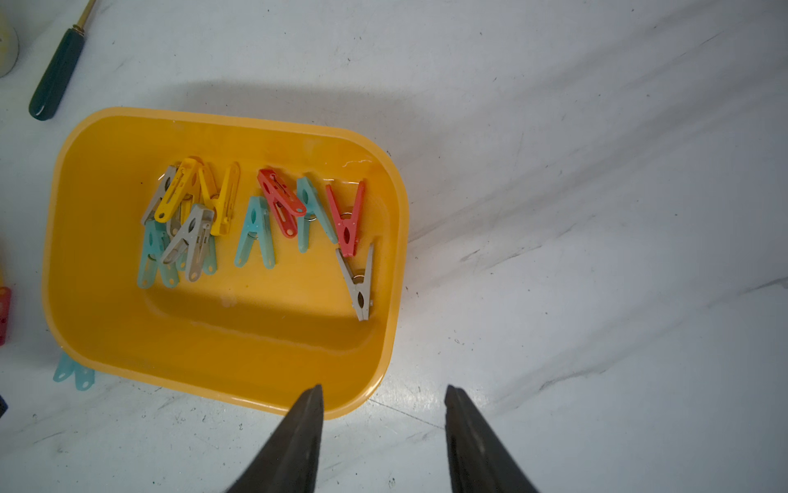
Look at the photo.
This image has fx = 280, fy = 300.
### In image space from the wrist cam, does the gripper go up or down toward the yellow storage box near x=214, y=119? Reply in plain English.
Go up to aim at the yellow storage box near x=214, y=119.

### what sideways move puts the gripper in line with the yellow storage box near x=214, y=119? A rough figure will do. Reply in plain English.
Looks like 0.11m left.

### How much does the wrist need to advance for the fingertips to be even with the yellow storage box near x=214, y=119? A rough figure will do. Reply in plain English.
0.13m more.

